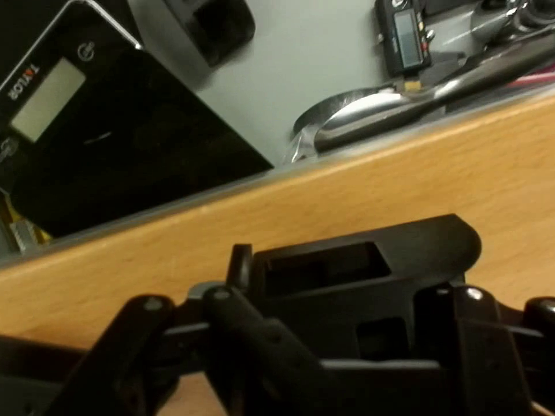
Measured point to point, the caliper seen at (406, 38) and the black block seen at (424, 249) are 9 inches apart.
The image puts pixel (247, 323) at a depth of 4 inches.
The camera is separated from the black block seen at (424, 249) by 6 inches.
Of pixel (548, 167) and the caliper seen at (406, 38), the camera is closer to pixel (548, 167).
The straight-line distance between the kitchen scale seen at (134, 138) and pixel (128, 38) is 3 inches.
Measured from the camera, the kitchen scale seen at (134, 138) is 12 inches away.
